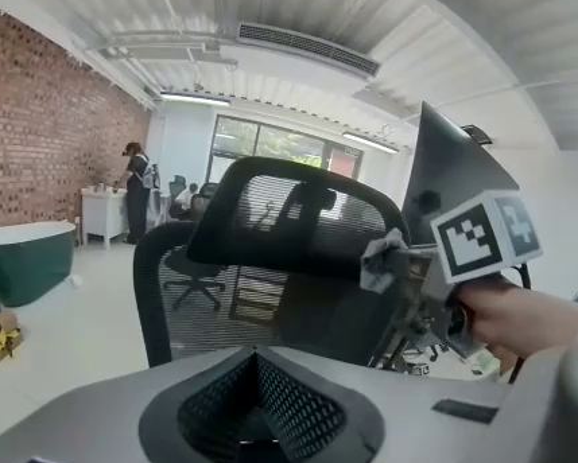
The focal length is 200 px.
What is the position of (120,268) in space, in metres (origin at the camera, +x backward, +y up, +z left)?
(-1.813, -0.421, 1.888)

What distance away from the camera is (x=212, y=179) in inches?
158.26

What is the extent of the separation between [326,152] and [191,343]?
177.62 inches

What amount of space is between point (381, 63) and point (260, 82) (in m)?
1.904

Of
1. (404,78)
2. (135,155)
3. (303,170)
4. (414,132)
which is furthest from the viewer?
(414,132)

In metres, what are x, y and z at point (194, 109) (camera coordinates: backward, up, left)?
(-3.519, 2.525, 1.846)

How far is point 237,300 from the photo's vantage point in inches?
12.06

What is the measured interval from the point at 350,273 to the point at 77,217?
3.246m

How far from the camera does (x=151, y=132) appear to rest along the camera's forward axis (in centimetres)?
333.9

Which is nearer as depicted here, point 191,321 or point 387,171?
point 191,321

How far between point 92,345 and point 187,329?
1.369 m

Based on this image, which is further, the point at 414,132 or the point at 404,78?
the point at 414,132

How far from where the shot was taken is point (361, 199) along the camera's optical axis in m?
0.299

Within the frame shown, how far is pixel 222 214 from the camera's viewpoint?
0.794 feet

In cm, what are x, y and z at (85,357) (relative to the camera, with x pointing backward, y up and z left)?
(-75.2, -79.2, 122.2)

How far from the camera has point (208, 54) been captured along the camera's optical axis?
1.859 metres

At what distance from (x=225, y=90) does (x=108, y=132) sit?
2108 mm

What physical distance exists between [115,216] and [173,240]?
297.6 centimetres

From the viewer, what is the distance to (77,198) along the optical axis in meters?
1.792

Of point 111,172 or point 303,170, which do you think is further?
point 111,172

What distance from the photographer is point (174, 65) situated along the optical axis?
220.1cm

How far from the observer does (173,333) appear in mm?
285

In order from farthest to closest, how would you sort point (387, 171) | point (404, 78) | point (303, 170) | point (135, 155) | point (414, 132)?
1. point (387, 171)
2. point (414, 132)
3. point (135, 155)
4. point (404, 78)
5. point (303, 170)
